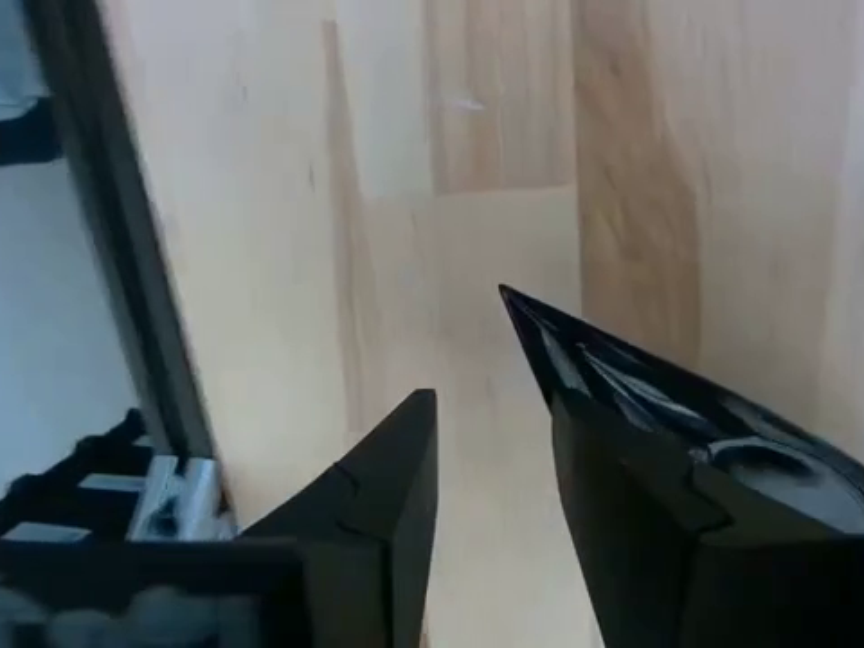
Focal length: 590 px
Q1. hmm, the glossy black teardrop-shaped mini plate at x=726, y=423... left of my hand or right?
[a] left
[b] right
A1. [b]

